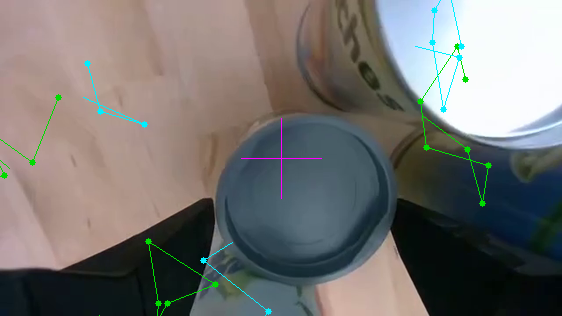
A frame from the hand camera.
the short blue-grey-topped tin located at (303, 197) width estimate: 64 millimeters
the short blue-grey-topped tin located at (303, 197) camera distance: 104 millimeters
